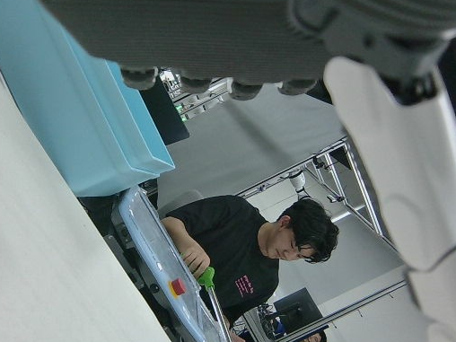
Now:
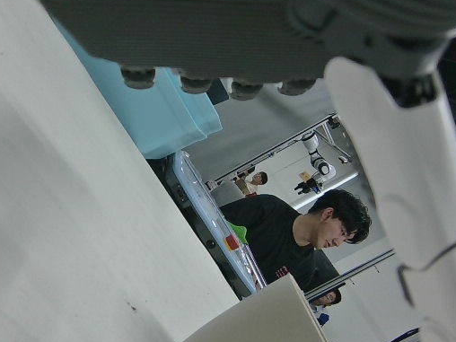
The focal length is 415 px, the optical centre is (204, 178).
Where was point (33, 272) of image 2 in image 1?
out of view
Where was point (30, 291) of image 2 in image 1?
out of view
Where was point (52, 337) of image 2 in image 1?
out of view
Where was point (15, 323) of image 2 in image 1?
out of view
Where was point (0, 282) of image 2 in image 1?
out of view
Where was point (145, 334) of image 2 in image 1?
out of view
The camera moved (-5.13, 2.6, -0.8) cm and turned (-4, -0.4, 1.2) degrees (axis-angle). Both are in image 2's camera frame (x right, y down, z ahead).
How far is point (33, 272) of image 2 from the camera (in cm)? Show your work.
Same point in image 1: out of view, so can't triangulate
Depth ≈ 20.2 cm
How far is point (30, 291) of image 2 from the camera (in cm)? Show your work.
Same point in image 1: out of view, so can't triangulate
Depth ≈ 19.3 cm
